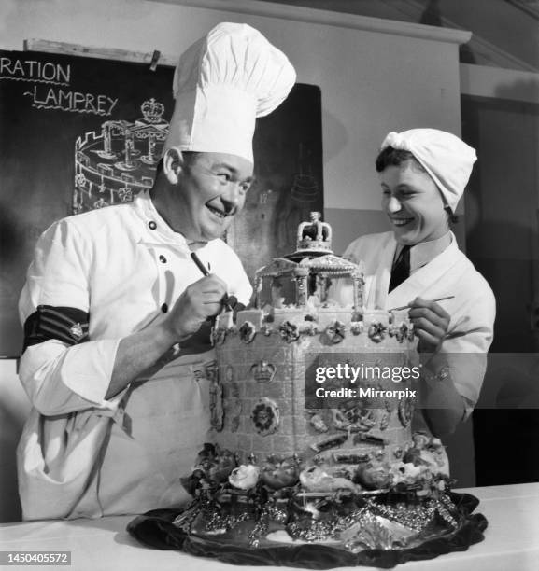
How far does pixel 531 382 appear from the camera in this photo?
2.34 metres

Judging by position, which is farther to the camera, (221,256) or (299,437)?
(221,256)

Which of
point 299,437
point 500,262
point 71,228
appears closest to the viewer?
point 299,437

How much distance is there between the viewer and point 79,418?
186 centimetres

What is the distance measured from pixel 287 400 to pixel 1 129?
1.13 m

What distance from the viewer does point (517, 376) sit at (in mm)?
2287

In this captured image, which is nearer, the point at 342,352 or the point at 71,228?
the point at 342,352

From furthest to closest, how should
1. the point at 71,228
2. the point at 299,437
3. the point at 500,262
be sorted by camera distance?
the point at 500,262, the point at 71,228, the point at 299,437

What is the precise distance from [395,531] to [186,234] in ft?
2.84

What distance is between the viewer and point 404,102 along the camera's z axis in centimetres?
237

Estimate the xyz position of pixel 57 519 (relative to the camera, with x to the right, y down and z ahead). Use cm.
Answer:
(-47, 52, 186)

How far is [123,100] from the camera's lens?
7.44 ft

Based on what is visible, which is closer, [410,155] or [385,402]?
[385,402]

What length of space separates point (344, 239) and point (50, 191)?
0.79m

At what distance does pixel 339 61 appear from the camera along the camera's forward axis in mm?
2352

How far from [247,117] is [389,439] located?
0.83 meters

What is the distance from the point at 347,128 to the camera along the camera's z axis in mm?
2342

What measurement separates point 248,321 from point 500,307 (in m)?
0.90

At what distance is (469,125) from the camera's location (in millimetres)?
2381

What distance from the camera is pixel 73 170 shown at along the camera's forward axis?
2.21 meters

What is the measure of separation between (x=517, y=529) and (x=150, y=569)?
0.75 metres

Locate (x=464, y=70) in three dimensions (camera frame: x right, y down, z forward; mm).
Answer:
(557, -614, 2398)

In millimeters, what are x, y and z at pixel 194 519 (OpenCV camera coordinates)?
(-140, 440, 1580)
